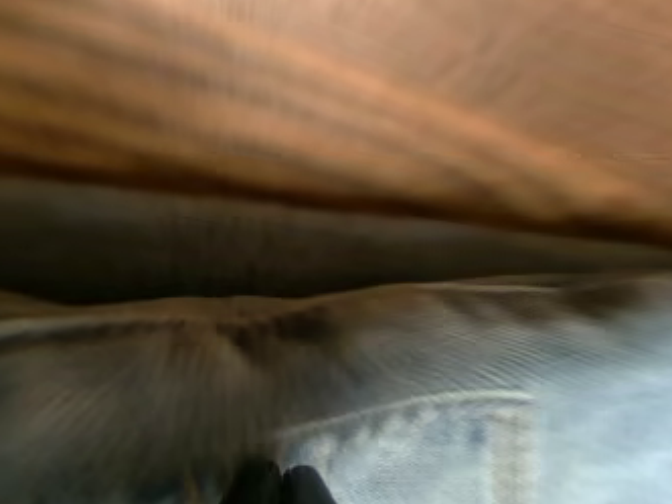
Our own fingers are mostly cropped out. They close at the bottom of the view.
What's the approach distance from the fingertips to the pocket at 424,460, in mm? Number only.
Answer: 30
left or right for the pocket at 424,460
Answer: right
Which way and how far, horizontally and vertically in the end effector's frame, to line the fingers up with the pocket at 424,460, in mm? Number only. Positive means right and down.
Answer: (29, 23)
